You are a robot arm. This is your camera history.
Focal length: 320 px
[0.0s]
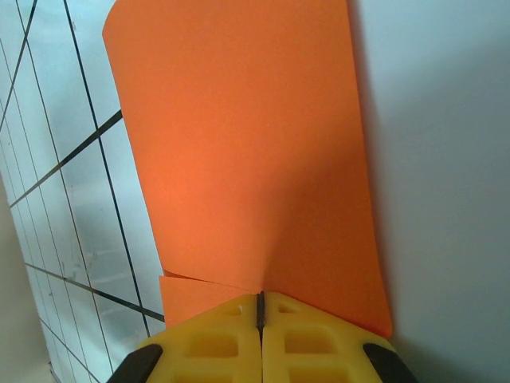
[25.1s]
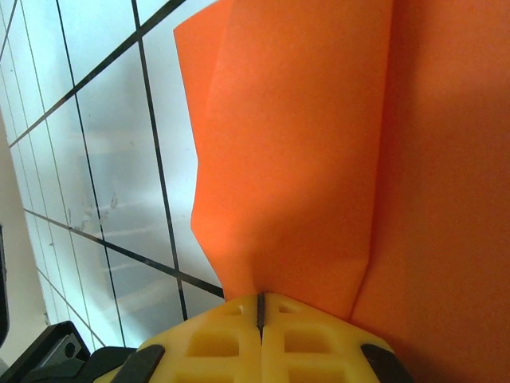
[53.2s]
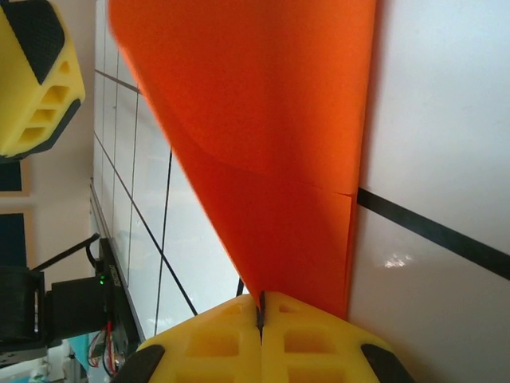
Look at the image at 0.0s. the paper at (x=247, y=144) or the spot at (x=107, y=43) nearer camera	paper at (x=247, y=144)
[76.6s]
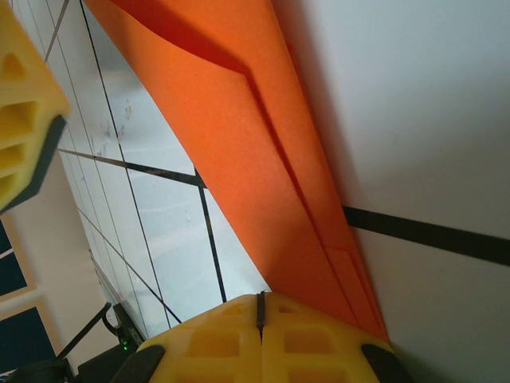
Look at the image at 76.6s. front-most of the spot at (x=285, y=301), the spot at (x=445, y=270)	spot at (x=445, y=270)
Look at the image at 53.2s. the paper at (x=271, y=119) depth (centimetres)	8
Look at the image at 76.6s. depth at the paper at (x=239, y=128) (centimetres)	7
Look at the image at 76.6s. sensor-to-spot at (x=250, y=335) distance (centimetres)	7
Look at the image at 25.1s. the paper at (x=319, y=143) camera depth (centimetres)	7
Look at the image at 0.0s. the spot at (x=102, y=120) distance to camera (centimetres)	16
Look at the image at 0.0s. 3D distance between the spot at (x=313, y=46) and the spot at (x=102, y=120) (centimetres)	13
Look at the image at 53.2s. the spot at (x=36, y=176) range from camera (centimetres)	55
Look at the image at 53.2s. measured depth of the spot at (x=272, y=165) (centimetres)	8
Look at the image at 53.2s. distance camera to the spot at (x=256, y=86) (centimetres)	8
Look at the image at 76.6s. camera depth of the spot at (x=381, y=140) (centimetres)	5
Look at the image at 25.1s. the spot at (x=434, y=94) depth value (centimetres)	5
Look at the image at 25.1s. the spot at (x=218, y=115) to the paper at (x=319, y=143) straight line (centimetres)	3
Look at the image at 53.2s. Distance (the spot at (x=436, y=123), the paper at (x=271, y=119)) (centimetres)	4
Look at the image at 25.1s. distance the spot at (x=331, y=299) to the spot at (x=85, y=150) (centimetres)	19
